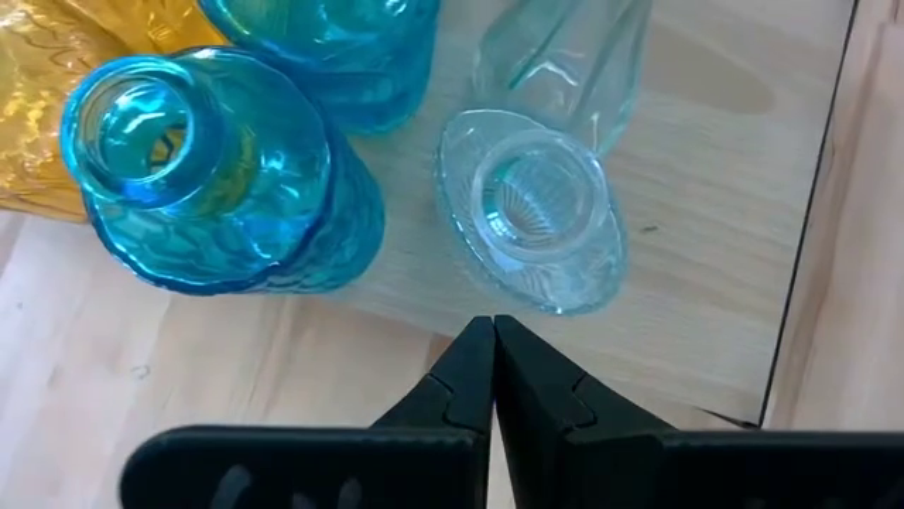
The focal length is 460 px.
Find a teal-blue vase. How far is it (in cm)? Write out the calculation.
Position in the image: (233, 204)
Opposite edges: (219, 48), (225, 291)
Size in the image = sqrt((225 - 219)**2 + (291 - 48)**2) = 243 px
True size ~ 5.7 cm
Depth = focal length * true size / size in the image = 460 * 5.7 / 243 = 10.8 cm
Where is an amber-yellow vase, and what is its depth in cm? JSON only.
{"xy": [64, 36], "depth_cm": 11.6}
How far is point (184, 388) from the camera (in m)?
0.232
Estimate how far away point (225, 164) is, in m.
0.095
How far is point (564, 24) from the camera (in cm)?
20.0
